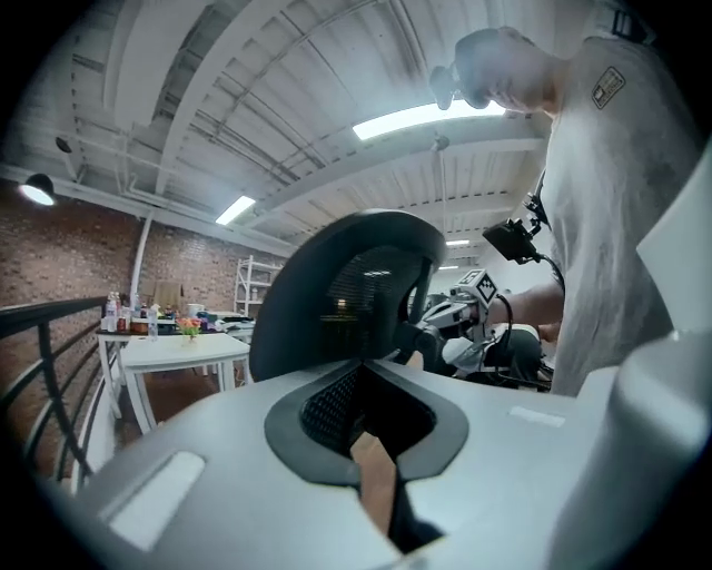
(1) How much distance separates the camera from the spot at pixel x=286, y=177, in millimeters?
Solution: 2270 mm
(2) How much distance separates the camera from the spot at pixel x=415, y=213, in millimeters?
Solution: 3060 mm
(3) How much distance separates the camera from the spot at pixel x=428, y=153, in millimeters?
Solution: 1438 mm
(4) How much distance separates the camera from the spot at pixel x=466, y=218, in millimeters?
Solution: 3367 mm
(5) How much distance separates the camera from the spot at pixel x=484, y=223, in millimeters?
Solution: 3427 mm
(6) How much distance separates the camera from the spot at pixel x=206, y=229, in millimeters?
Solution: 2732 mm
